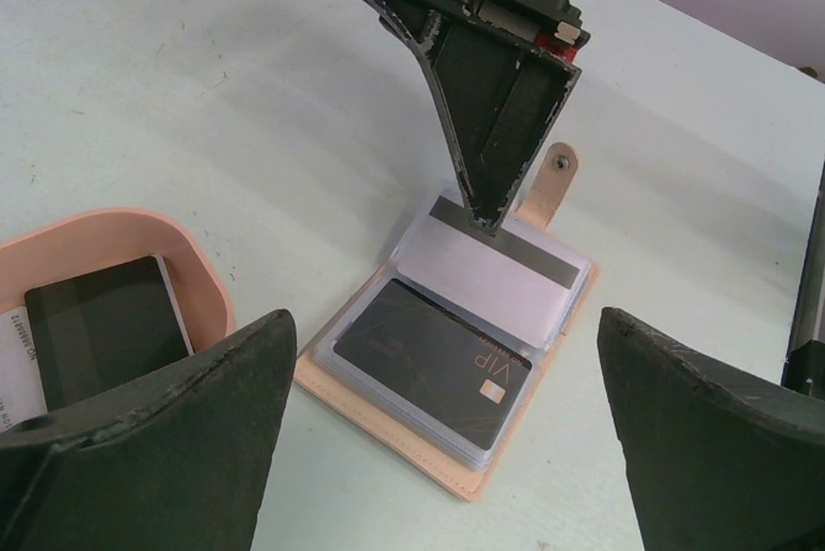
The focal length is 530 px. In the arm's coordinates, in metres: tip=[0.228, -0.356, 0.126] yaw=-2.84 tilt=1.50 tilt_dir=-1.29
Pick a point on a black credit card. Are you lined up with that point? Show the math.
Black credit card: at (411, 344)
Spot straight below the gripper: (401, 437)
Offset right in the picture ~ 0.002 m
Offset up in the picture ~ 0.042 m
Picture right, in the arm's axes = (cos(yaw), sin(yaw)) = (cos(-2.84), sin(-2.84)) = (-0.955, -0.297)
Picture up, in the arm's axes = (-sin(yaw), cos(yaw)) = (0.297, -0.955)
Move = offset right * picture right + offset up * picture up = 0.002 * (-0.955, -0.297) + 0.042 * (0.297, -0.955) = (0.011, -0.041) m
Target = tip + move = (0.228, -0.356) + (0.011, -0.041) = (0.239, -0.397) m
Distance to move = sqrt(0.011**2 + (-0.041)**2) = 0.042 m
Lined up (within 0.02 m)? 0.042 >= 0.02, so no
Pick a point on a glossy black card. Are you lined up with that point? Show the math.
Glossy black card: at (102, 316)
Spot straight below the gripper: (401, 437)
Offset right in the picture ~ -0.137 m
Offset up in the picture ~ 0.044 m
Picture right, in the arm's axes = (cos(yaw), sin(yaw)) = (cos(-2.84), sin(-2.84)) = (-0.955, -0.297)
Picture up, in the arm's axes = (-sin(yaw), cos(yaw)) = (0.297, -0.955)
Move = offset right * picture right + offset up * picture up = -0.137 * (-0.955, -0.297) + 0.044 * (0.297, -0.955) = (0.144, -0.001) m
Target = tip + move = (0.228, -0.356) + (0.144, -0.001) = (0.372, -0.357) m
Distance to move = sqrt(0.144**2 + (-0.001)**2) = 0.144 m
Lined up (within 0.02 m)? 0.144 >= 0.02, so no
